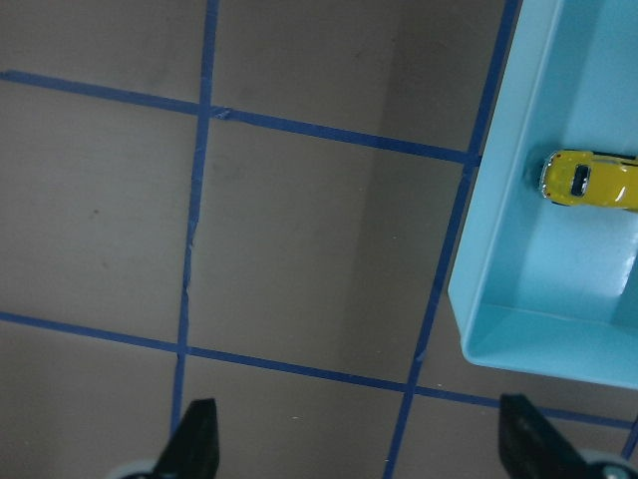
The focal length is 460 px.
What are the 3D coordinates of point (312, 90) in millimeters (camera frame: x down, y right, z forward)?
(-125, -11, 396)

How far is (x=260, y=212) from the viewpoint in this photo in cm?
43.1

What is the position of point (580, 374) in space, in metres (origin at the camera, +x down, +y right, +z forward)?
(0.106, 0.196, 0.352)

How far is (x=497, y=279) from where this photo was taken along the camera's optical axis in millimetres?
435

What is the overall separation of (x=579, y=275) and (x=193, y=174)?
0.371 metres

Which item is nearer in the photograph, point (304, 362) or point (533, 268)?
point (533, 268)

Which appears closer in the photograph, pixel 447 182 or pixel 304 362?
pixel 447 182

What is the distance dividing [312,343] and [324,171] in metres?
0.177

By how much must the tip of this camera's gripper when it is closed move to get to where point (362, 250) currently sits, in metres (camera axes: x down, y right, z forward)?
(-0.046, 0.025, 0.277)

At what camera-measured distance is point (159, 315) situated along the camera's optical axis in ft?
1.540

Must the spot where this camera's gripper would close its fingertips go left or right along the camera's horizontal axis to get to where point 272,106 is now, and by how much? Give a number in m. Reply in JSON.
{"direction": "left", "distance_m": 0.056}

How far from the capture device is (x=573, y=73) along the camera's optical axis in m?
0.381

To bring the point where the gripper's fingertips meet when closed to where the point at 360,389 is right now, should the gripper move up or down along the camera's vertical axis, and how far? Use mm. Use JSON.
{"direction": "down", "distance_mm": 100}

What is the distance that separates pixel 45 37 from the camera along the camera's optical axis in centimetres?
39.4

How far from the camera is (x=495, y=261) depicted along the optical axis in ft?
1.414

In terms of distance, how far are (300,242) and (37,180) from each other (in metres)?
0.255

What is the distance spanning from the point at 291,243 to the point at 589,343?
280 mm

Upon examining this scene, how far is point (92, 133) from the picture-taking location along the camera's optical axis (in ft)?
1.368

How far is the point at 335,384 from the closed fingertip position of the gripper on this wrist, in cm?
33.6

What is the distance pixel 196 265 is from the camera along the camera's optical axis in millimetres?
450

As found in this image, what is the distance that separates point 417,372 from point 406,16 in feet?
1.097

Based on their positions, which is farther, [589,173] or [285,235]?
[285,235]

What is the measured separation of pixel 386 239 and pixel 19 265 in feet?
1.203

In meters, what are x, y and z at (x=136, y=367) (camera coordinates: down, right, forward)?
(0.140, -0.201, 0.489)

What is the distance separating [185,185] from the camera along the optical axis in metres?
0.427

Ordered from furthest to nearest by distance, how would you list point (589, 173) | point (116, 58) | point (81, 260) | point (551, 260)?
point (81, 260)
point (551, 260)
point (116, 58)
point (589, 173)

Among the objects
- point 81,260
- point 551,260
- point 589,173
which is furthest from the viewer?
point 81,260
